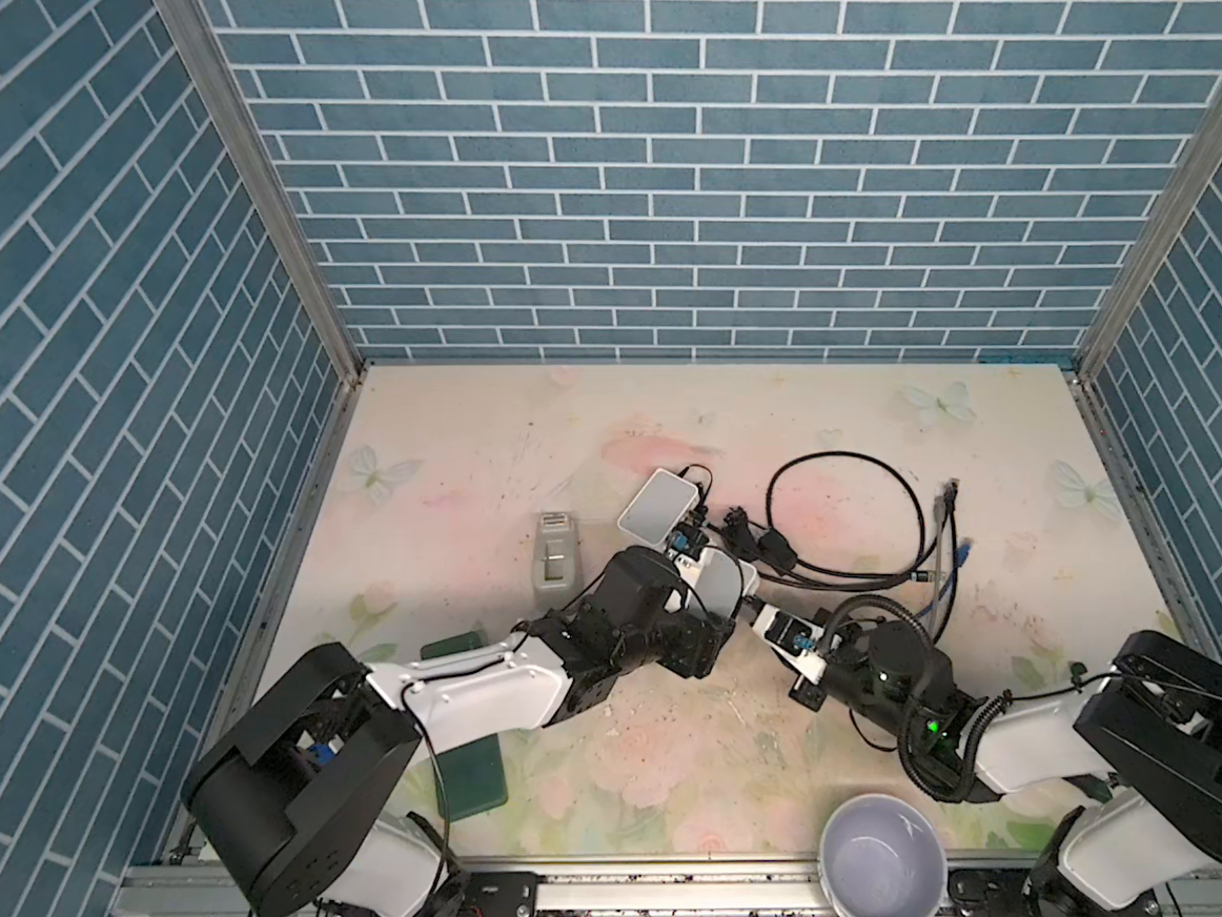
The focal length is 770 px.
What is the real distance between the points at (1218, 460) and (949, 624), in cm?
40.5
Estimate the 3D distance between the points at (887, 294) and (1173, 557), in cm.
54.4
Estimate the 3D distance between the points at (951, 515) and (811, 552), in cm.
20.1
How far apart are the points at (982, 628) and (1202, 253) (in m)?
0.573
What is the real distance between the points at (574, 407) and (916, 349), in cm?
56.6
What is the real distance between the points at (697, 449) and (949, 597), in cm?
39.9
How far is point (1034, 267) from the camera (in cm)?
115.1
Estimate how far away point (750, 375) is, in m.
1.228
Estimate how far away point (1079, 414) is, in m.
1.199
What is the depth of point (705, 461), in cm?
110.7
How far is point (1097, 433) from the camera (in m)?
1.199
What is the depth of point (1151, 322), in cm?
113.0
